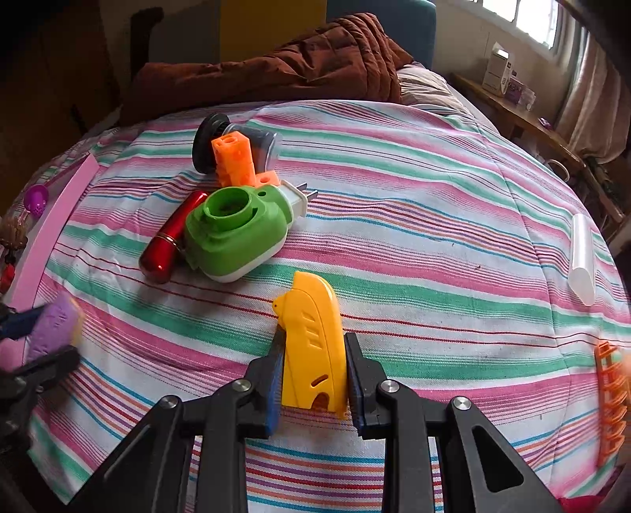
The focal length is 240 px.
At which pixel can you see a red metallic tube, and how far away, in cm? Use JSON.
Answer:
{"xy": [171, 237], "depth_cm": 13.3}

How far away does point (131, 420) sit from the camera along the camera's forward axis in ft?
0.296

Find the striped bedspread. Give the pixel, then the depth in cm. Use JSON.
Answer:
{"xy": [394, 205], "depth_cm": 18.0}

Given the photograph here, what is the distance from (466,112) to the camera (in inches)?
12.63

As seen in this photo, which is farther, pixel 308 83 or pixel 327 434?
pixel 308 83

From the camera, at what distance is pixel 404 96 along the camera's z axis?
332 millimetres

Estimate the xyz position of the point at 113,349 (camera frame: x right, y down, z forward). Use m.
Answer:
(-0.129, 0.047, 0.111)

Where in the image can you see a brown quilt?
[284, 63]

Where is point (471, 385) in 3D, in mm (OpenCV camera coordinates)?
(92, 64, 110)

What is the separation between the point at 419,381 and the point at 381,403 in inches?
2.04

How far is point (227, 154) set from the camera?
13.1 cm

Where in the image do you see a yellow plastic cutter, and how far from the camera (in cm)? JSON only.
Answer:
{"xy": [312, 346], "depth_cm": 10.2}

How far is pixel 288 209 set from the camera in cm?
14.2

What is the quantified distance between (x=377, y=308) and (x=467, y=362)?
0.067 metres

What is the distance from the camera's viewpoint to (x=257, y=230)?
0.414 ft

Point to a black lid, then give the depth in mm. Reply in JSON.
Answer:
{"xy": [204, 144], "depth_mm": 160}

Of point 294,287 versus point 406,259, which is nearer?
point 294,287

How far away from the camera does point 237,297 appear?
0.450 feet

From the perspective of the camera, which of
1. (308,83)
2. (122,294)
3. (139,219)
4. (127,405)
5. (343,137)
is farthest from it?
(308,83)

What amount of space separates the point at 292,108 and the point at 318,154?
0.101 metres

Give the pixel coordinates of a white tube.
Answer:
[582,256]

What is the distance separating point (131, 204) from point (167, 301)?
12.9 cm

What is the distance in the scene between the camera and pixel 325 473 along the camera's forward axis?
8.8 centimetres
